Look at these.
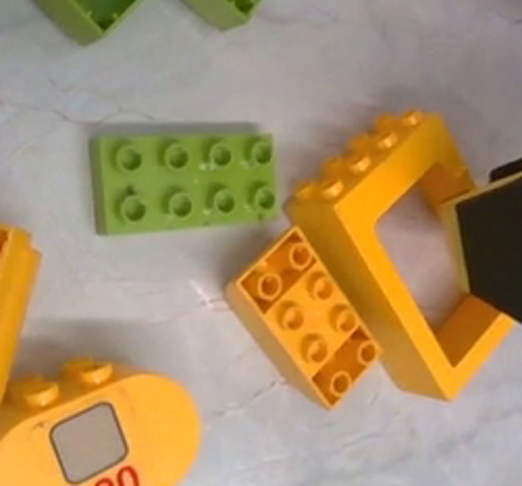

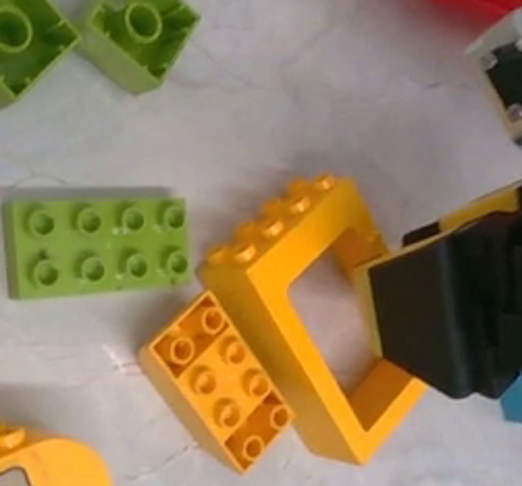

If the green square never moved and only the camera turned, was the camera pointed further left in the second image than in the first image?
no
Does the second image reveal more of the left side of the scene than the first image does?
no
